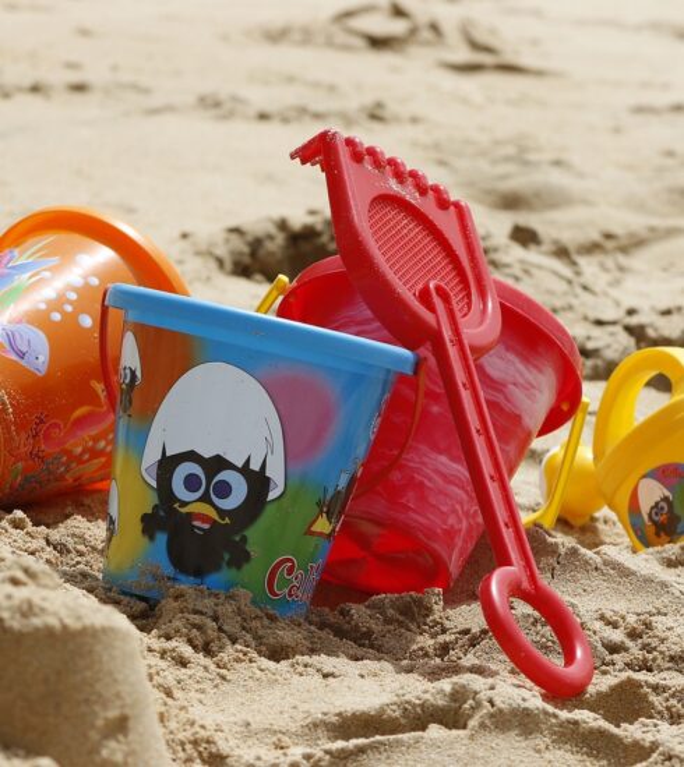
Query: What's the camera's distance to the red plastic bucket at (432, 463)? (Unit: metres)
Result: 1.21 m
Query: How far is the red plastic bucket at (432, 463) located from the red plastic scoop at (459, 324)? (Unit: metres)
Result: 0.10 m
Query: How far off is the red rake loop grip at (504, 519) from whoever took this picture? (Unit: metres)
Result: 1.11 m
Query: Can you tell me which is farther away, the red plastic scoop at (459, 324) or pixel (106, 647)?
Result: the red plastic scoop at (459, 324)
